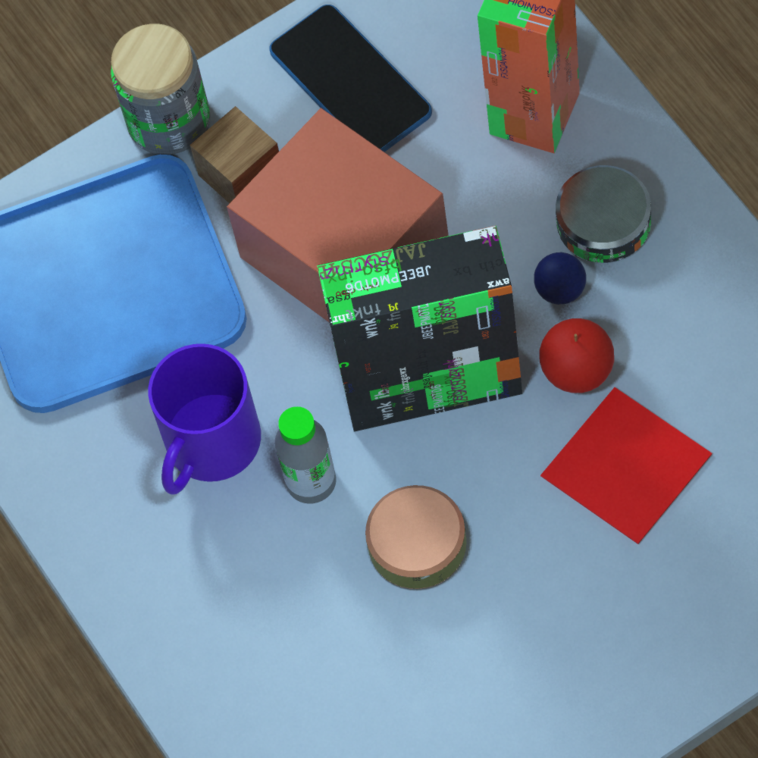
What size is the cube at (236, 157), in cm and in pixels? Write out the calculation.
Actual size ~ 6.0 cm
Edges: (207, 130), (255, 175)
Size in the image = sqrt((255 - 207)**2 + (175 - 130)**2) = 66 px
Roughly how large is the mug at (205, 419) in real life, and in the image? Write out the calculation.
Actual size ~ 12.7 cm
Edges: (193, 344), (215, 481)
Size in the image = sqrt((215 - 193)**2 + (481 - 344)**2) = 139 px
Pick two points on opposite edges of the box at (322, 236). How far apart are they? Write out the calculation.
Actual size ~ 15.9 cm
Edges: (277, 284), (395, 159)
Size in the image = sqrt((395 - 277)**2 + (284 - 159)**2) = 172 px
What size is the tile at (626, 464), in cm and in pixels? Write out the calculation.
Actual size ~ 10.5 cm
Edges: (578, 430), (674, 498)
Size in the image = sqrt((674 - 578)**2 + (498 - 430)**2) = 118 px
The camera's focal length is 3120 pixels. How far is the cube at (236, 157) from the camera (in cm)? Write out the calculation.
Depth = focal length * actual size / size in the image = 3120 * 6.0 / 66 = 283.6 cm
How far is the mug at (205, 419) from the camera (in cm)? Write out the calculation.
Depth = focal length * actual size / size in the image = 3120 * 12.7 / 139 = 285.1 cm
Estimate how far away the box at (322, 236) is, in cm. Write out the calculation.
Depth = focal length * actual size / size in the image = 3120 * 15.9 / 172 = 288.4 cm
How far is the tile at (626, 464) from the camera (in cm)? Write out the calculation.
Depth = focal length * actual size / size in the image = 3120 * 10.5 / 118 = 277.6 cm
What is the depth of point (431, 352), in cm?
263.1
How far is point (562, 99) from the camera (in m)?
2.804
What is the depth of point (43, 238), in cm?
284.5
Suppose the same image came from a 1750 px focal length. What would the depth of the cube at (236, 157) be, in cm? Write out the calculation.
Depth = focal length * actual size / size in the image = 1750 * 6.0 / 66 = 159.1 cm
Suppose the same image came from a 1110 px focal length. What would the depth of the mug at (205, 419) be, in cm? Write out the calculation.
Depth = focal length * actual size / size in the image = 1110 * 12.7 / 139 = 101.4 cm
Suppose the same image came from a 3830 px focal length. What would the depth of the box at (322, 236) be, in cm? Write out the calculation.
Depth = focal length * actual size / size in the image = 3830 * 15.9 / 172 = 354.1 cm
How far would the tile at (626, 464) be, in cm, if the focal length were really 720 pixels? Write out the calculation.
Depth = focal length * actual size / size in the image = 720 * 10.5 / 118 = 64.1 cm
